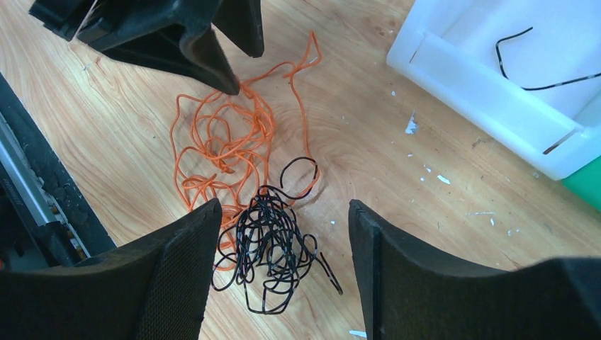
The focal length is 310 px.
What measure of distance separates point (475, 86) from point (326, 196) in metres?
0.113

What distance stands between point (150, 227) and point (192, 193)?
4.4 centimetres

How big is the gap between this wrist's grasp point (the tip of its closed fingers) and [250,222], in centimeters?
6.3

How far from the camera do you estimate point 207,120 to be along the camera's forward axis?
25.2cm

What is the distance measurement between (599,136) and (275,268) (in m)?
0.192

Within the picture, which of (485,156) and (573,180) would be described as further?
(485,156)

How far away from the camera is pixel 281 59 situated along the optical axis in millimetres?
248

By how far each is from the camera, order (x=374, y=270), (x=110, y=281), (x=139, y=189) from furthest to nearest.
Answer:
(x=139, y=189) → (x=374, y=270) → (x=110, y=281)

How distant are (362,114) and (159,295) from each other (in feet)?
0.592

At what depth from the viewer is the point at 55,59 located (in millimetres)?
308

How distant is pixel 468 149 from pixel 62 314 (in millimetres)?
218

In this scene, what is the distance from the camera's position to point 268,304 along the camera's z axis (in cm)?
20.9

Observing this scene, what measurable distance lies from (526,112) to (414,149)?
6.7 cm

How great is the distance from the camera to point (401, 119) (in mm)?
216

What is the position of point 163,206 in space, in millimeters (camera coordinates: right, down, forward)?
(-108, 31, 244)

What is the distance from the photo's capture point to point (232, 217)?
0.744ft

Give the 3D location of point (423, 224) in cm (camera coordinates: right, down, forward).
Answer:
(8.2, 3.6, 19.8)

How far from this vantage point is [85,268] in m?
0.065

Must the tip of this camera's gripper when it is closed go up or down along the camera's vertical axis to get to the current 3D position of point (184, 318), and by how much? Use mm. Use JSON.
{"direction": "down", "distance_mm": 30}

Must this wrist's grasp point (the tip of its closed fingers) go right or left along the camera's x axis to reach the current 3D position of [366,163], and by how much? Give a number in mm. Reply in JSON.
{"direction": "right", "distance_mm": 55}

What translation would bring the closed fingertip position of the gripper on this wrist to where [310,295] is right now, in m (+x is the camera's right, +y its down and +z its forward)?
(0.015, 0.066, 0.055)

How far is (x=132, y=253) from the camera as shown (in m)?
0.081

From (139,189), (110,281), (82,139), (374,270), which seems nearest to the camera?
(110,281)

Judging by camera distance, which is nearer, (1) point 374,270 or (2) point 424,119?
(1) point 374,270

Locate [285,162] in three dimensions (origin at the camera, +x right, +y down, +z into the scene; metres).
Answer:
(-0.009, -0.004, 0.228)

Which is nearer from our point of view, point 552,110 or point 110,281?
point 110,281

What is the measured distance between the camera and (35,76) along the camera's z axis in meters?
0.309
